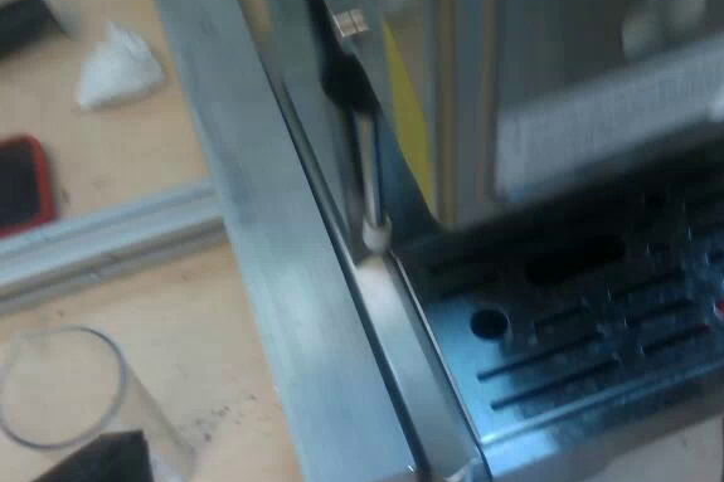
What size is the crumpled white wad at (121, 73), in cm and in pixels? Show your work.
True span ≈ 5.6 cm
Endpoints: (97, 110), (143, 41)
Span in pixels = sqrt((143 - 97)^2 + (110 - 41)^2) = 83 px
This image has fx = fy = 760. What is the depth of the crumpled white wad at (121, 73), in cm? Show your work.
Distance = focal length * true span / span in pixels = 760 * 5.6 / 83 = 51.3 cm
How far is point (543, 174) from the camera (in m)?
0.194
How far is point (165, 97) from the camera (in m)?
0.523
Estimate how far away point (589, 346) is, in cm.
36.7
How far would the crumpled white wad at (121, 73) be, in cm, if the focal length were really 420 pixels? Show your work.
Distance = focal length * true span / span in pixels = 420 * 5.6 / 83 = 28.3 cm
